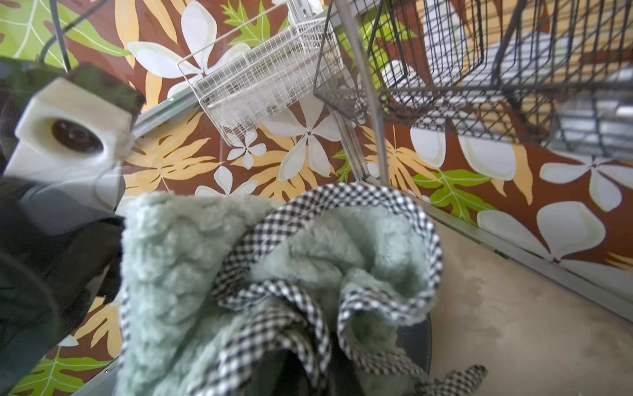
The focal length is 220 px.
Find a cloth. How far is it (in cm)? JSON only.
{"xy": [247, 277], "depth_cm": 7.6}
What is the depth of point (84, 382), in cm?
57.7
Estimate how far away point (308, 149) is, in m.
0.642
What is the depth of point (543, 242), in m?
0.336
